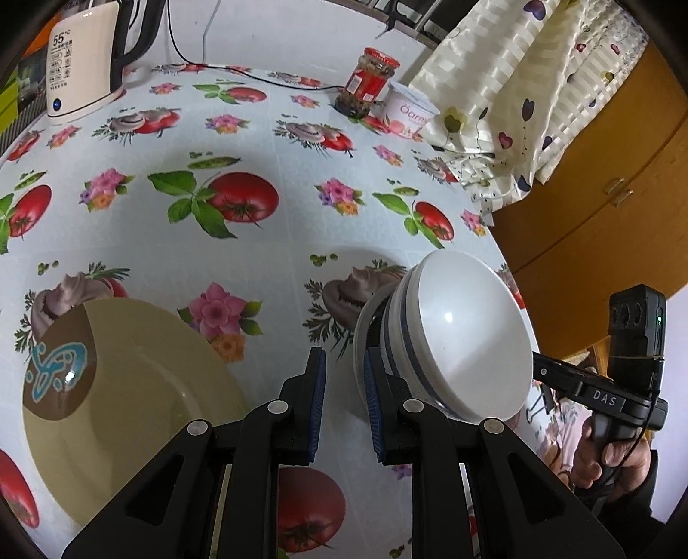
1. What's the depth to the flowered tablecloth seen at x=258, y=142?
261 mm
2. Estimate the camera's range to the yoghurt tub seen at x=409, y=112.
393 mm
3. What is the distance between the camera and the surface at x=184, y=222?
180 mm
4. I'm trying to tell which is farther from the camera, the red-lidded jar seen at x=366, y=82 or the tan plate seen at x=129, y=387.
the red-lidded jar
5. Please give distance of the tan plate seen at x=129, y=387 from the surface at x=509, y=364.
222 mm
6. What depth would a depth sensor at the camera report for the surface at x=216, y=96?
281 mm
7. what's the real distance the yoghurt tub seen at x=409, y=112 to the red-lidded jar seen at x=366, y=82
103 mm
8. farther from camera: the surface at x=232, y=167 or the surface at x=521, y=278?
the surface at x=521, y=278
